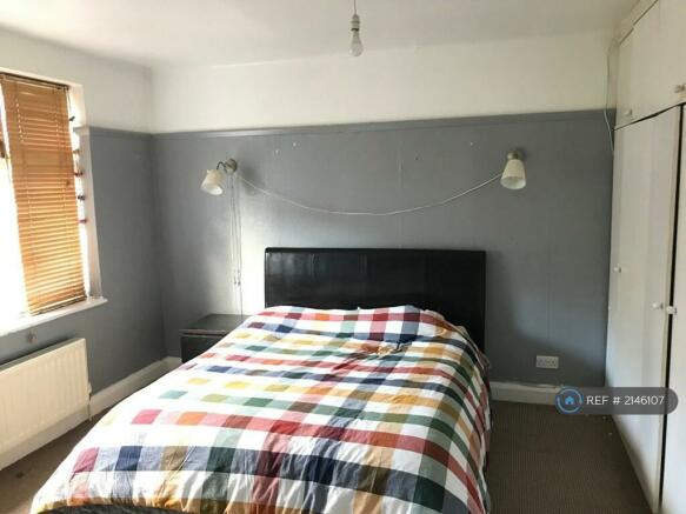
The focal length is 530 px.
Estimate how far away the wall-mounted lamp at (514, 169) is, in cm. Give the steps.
Edges: (514, 149), (514, 190)
True size ≈ 23.8 cm
Size in the image = 190 − 149 = 41 px
Depth = focal length × true size / size in the image = 530 × 23.8 / 41 = 307.7 cm
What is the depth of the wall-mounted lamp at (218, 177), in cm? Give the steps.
Edges: (231, 158), (209, 194)
True size ≈ 28.4 cm
Size in the image = √((231 − 209)² + (194 − 158)²) = 42 px
Depth = focal length × true size / size in the image = 530 × 28.4 / 42 = 358.4 cm
